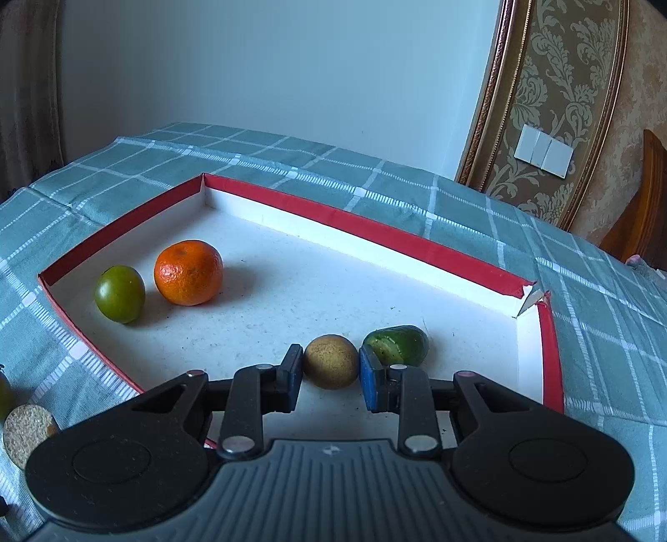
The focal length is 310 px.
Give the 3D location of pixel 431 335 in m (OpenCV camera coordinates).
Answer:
(0.069, 0.040, 0.204)

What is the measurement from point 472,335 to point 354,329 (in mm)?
88

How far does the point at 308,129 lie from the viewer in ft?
2.351

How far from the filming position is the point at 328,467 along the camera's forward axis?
1.98 inches

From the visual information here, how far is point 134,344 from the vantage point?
15.9 centimetres

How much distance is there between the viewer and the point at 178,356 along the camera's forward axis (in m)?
0.160

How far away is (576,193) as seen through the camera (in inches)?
25.30

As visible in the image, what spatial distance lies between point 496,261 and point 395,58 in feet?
1.851

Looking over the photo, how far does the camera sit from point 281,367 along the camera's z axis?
10.5 cm

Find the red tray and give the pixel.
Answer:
(375, 234)

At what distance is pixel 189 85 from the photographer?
648 millimetres

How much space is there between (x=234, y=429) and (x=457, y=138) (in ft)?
2.540

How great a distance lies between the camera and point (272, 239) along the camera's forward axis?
0.259 meters

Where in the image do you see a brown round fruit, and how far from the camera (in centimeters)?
(332, 362), 12.3 centimeters

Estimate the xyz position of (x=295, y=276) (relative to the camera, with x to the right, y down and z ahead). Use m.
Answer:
(-0.025, -0.001, 0.227)

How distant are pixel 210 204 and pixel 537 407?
0.989 feet

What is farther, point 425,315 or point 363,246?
point 363,246

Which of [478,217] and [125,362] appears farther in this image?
[478,217]

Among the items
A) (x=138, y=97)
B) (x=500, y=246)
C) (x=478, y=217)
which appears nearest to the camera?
(x=500, y=246)
